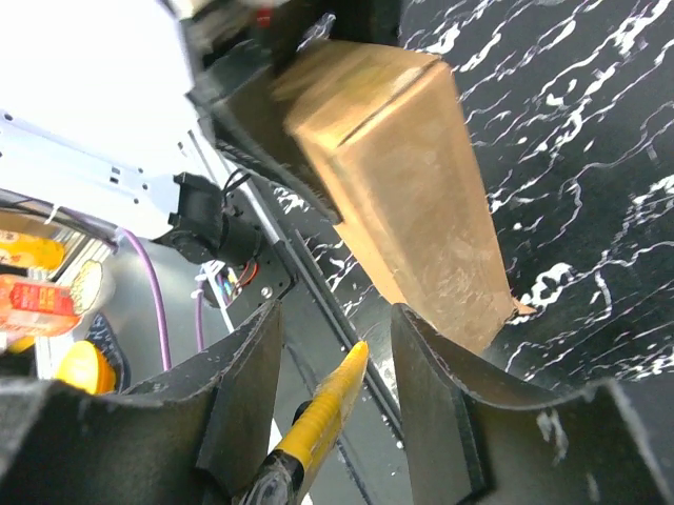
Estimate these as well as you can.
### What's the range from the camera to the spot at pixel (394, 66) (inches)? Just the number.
5.9

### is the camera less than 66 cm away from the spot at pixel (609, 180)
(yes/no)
Yes

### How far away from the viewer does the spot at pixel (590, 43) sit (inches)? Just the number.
15.7

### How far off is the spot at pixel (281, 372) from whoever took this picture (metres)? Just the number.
0.484

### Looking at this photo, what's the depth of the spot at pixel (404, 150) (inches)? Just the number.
5.9

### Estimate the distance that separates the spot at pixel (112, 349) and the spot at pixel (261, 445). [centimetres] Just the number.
63.3

